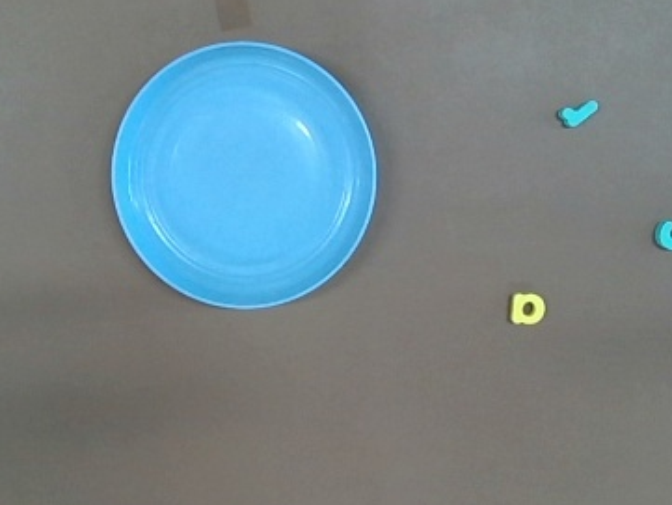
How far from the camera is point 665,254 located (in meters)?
0.589

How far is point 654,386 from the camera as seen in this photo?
60.4cm

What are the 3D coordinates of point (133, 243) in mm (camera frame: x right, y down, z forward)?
(-154, -7, 536)

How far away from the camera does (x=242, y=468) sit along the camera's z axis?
23.22 inches

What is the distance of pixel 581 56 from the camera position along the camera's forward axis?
0.563 metres

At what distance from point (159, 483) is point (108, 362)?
111 mm

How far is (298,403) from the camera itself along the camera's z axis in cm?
58.5

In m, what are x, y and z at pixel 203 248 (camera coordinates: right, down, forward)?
(-0.103, -0.003, 0.557)

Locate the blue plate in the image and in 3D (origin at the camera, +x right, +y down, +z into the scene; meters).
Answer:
(242,176), at (-0.072, -0.058, 0.553)

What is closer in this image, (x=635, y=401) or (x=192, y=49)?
(x=192, y=49)

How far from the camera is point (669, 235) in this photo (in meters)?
0.581

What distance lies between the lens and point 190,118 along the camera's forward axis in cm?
54.2

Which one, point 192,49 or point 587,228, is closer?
point 192,49

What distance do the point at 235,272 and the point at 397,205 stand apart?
13.6 centimetres

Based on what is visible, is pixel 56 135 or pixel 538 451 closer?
pixel 56 135

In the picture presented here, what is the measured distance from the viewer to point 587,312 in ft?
1.940

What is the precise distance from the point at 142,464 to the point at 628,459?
1.319 ft

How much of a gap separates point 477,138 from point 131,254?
11.16 inches
